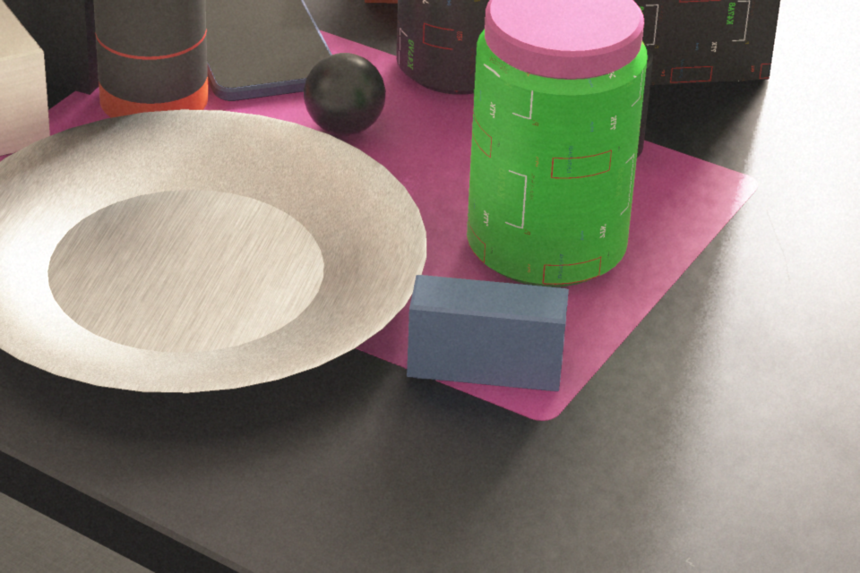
Prompt: Depth estimate for the plate at column 199, row 251, please. (Unit: centimeters)
Response: Approximately 110.6cm.

Prompt: How far from the block at column 486, row 332 is the ball at column 344, row 94 (centimeters)?
Response: Approximately 20.5cm.

Prompt: Please estimate how far the surface at column 388, row 272 lies from the surface at column 220, row 214. (Unit: centimeters)
Response: Approximately 10.3cm.

Prompt: How far from the camera would you say the ball at column 344, row 94 is (centimeters)?
Response: Approximately 117.1cm.

Prompt: In three-dimensional space, how far apart are the plate at column 199, row 251 and the surface at column 598, row 246 (centimeters)?
Response: Approximately 19.2cm.

Prompt: Please tell me the depth of the surface at column 293, row 1 as seen from the camera. (Unit: centimeters)
Response: Approximately 129.5cm.

Prompt: Depth estimate for the block at column 486, row 332, please. (Unit: centimeters)
Response: Approximately 101.9cm.

